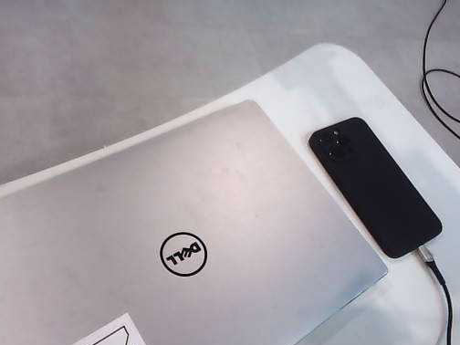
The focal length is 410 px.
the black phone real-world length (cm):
16.2
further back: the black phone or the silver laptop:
black phone
